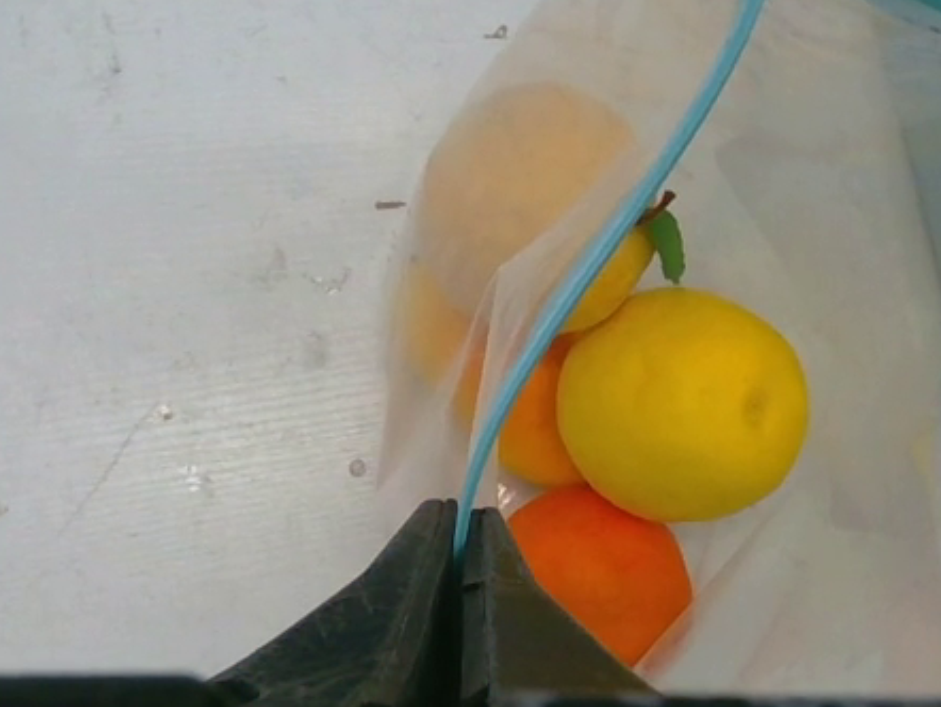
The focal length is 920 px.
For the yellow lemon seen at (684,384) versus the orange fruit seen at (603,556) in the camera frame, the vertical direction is up.
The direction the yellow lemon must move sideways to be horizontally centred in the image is left.
